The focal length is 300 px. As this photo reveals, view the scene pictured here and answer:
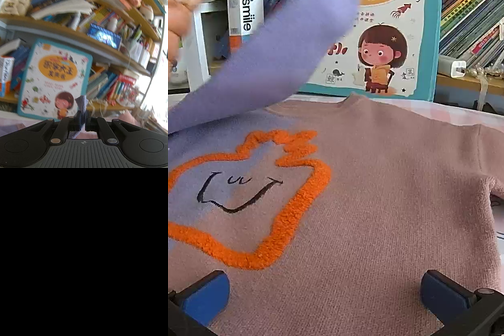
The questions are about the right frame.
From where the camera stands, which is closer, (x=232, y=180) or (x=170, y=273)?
(x=170, y=273)

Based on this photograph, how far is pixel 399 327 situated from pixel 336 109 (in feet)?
0.924

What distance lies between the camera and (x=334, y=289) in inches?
5.65

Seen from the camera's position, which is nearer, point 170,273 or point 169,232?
point 170,273

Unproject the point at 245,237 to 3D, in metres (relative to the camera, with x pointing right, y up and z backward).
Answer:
(-0.056, -0.042, -0.177)

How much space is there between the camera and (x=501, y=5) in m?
0.409

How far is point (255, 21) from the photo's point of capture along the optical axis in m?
0.485

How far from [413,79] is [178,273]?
381 millimetres

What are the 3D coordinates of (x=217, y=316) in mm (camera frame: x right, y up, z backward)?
(-57, -70, -123)

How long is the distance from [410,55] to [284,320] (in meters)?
0.389

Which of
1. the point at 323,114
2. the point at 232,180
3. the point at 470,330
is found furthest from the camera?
the point at 323,114

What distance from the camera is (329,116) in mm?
347

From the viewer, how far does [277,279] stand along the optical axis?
14.8 centimetres

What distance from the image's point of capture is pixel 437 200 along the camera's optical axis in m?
0.205

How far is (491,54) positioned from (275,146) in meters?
0.417

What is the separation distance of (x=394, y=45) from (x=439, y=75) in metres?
0.086

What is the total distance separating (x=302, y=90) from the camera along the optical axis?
0.458 m

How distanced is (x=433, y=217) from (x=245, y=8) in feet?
1.533

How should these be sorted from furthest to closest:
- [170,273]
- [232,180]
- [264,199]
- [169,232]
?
1. [232,180]
2. [264,199]
3. [169,232]
4. [170,273]

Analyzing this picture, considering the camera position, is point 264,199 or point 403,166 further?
point 403,166

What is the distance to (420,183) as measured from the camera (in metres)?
0.226

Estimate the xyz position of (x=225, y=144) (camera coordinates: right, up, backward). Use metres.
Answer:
(-0.114, 0.026, -0.295)

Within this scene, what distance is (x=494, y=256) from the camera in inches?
6.06
